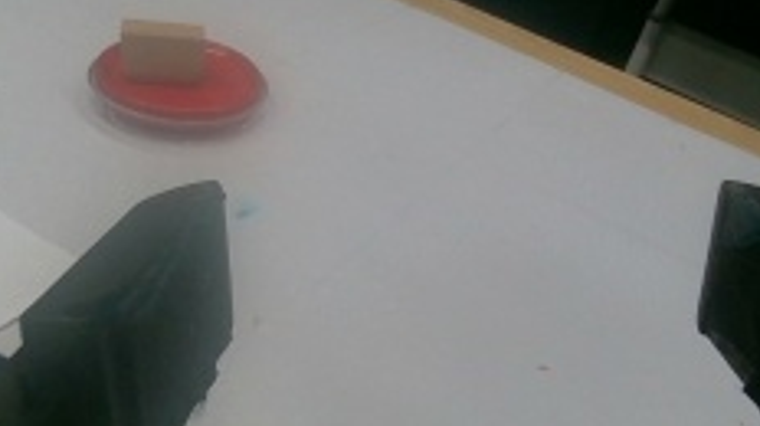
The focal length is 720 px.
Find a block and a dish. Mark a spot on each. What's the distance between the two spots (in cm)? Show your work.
Block: at (162, 50), depth ≈ 31.3 cm
Dish: at (224, 93), depth ≈ 32.8 cm
Difference across the image ≈ 2.9 cm
Depth difference = 32.8 - 31.3 = 1.5 cm
Distance = √(difference across the image² + depth difference²) = √(2.9² + 1.5²) = 3.3 cm
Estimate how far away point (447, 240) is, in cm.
29.9
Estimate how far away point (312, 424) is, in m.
0.212
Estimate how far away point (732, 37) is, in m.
1.618
